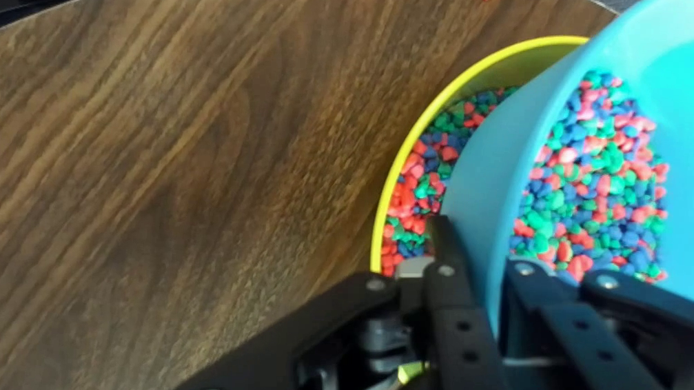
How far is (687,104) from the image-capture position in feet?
0.646

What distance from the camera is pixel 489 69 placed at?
0.192m

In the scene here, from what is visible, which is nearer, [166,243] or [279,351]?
[279,351]

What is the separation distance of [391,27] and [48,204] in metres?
0.168

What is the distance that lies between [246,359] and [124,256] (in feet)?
0.474

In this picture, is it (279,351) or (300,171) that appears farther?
(300,171)

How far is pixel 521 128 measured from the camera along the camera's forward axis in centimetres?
13.0

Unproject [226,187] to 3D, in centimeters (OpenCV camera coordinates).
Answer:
(-5.4, -0.4, 22.8)

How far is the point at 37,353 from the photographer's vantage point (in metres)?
0.213

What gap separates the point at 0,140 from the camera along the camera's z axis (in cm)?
19.9

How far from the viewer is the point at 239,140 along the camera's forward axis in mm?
227

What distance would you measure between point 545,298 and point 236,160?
0.154m

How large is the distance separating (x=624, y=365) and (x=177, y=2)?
204mm

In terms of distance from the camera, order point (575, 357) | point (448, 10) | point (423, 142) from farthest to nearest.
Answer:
point (448, 10) → point (423, 142) → point (575, 357)

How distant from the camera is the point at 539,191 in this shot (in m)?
0.198

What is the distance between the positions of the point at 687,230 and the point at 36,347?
27.8 cm

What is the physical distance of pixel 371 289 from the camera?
0.117 m

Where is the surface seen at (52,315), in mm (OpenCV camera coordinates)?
(-120, 49, 213)

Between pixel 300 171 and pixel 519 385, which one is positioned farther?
pixel 300 171

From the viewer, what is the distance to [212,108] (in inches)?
8.72

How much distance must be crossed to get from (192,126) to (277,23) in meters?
0.059

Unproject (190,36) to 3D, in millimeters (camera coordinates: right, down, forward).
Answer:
(-66, -67, 215)

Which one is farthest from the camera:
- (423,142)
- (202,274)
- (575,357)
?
(202,274)
